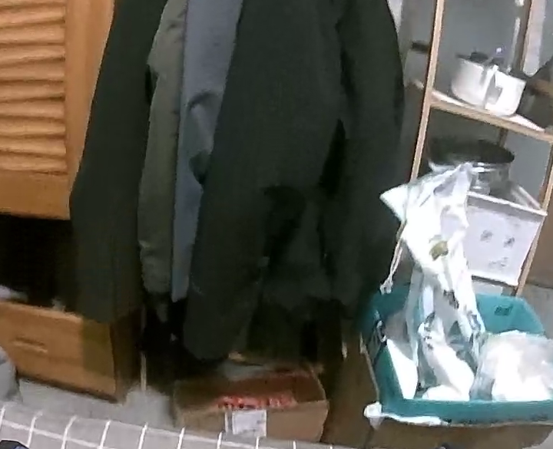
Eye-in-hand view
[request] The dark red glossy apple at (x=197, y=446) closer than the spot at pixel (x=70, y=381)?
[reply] no dark red glossy apple in view
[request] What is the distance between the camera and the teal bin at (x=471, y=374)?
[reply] 67.5 centimeters
